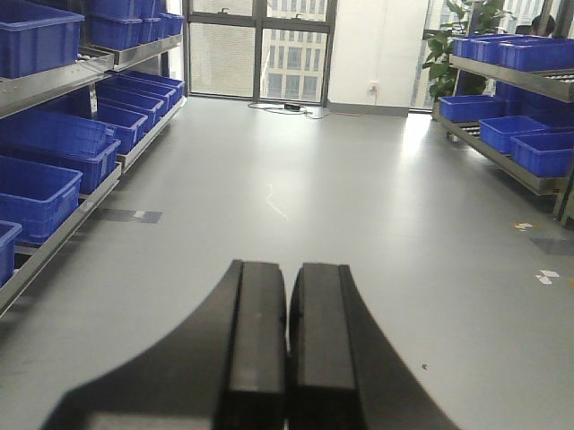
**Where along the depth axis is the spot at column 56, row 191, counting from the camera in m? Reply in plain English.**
That's 2.05 metres.

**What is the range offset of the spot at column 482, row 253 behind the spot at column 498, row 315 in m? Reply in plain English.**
It's 0.41 metres deeper.

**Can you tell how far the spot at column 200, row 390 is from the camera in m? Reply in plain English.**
About 0.07 metres from the camera.

